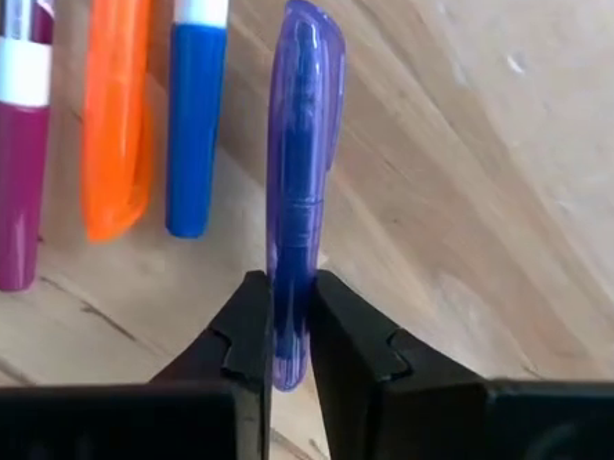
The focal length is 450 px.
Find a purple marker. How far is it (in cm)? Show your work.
Location: (299, 170)
Opposite edges: (266, 193), (324, 197)
Size in the image = √((324 − 266)² + (197 − 193)²) = 58 px
Real size ≈ 1.2 cm
Depth = focal length × real size ÷ size in the image = 450 × 1.2 ÷ 58 = 9.3 cm
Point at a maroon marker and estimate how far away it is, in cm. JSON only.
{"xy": [14, 142], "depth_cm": 10.0}
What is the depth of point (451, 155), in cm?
11.3
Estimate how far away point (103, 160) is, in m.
0.10
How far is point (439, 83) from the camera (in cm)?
10.8
